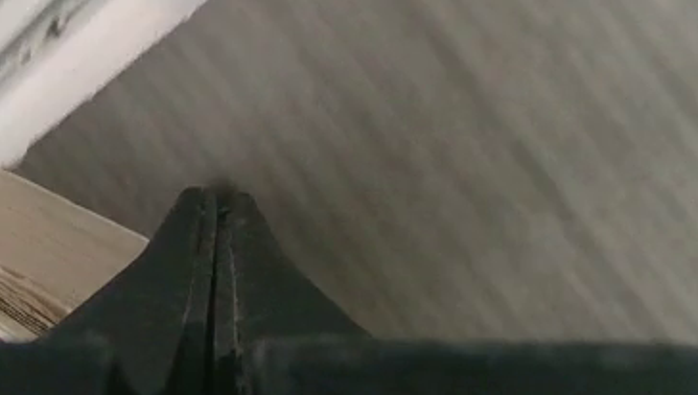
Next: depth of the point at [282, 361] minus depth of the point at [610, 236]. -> About -9.5 centimeters.
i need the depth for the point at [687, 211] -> About 12.6 centimeters.
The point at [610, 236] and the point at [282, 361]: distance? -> About 10.4 centimeters.
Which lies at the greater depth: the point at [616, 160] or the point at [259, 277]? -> The point at [616, 160].
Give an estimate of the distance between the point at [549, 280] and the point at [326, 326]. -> About 5.9 centimeters.
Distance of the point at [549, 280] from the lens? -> About 13.7 centimeters.
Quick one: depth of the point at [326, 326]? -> About 8.8 centimeters.
